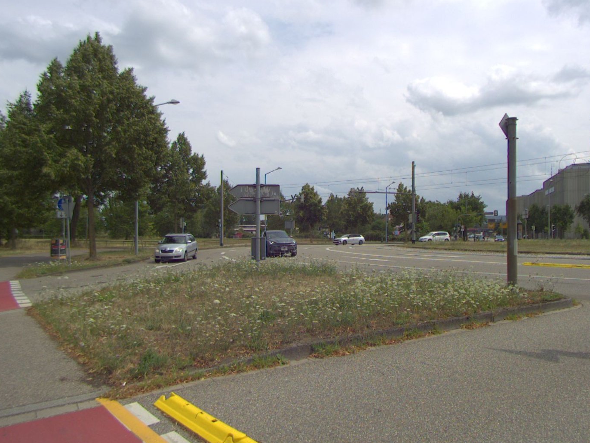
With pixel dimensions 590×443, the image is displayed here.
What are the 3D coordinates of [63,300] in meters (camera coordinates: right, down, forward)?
(-4.53, 1.48, 8.19)

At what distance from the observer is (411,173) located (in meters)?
46.4

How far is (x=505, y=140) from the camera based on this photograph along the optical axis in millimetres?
9298

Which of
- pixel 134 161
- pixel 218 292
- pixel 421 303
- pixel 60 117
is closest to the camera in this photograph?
pixel 421 303

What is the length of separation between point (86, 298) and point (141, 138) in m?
14.8

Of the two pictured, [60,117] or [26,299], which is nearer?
[26,299]

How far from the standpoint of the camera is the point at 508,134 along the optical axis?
930 centimetres

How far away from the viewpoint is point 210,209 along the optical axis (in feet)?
212

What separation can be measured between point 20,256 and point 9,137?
22.6 ft

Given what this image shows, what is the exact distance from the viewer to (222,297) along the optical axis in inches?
317

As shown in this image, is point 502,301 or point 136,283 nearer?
point 502,301

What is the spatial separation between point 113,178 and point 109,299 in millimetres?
14653

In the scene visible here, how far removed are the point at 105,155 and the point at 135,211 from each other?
24.3 feet

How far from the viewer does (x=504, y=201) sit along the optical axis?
925 cm

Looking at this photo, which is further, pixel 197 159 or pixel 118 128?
pixel 197 159

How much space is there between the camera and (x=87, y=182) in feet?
75.7

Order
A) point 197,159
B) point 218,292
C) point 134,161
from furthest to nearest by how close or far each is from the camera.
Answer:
1. point 197,159
2. point 134,161
3. point 218,292

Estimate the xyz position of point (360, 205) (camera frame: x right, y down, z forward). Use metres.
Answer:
(11.15, -2.58, 72.42)

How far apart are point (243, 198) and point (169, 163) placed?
29079mm

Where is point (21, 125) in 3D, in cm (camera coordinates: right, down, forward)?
(-1306, -437, 2008)

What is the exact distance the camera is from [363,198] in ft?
235

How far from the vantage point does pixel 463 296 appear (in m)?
7.17

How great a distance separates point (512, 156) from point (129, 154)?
59.4 ft
